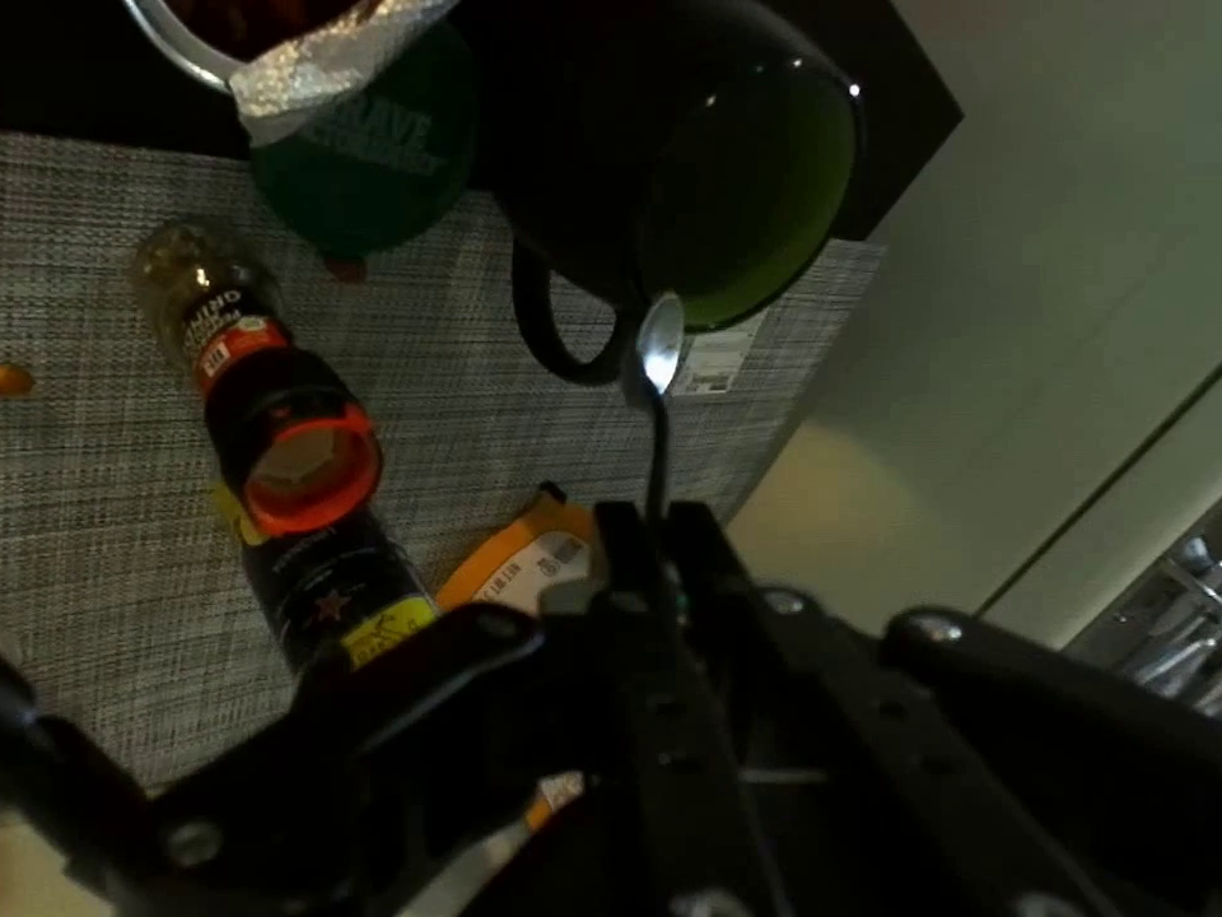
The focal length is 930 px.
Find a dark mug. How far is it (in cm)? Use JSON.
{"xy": [672, 116], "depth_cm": 25.4}
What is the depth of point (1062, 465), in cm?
51.8
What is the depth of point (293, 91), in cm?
23.7
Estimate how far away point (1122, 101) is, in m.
0.531
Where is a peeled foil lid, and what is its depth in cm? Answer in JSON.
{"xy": [311, 71], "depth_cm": 23.7}
